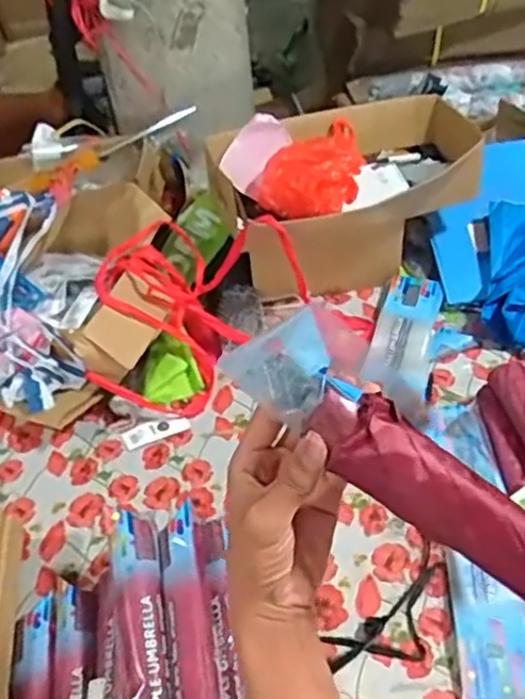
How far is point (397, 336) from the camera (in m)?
1.018
